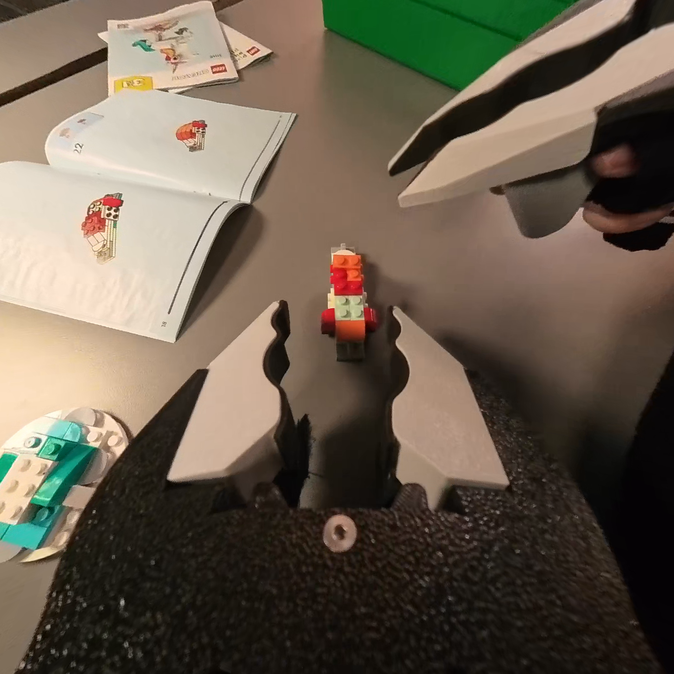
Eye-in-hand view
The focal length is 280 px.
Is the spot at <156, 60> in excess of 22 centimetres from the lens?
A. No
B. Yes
B.
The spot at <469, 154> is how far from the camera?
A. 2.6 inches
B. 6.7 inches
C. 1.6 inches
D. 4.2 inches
D.
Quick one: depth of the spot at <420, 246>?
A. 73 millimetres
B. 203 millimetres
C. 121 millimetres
B.
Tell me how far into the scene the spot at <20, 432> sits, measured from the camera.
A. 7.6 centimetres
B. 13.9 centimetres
B.
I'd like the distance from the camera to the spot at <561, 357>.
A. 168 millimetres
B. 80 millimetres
A.
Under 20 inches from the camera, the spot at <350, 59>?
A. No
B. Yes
B.
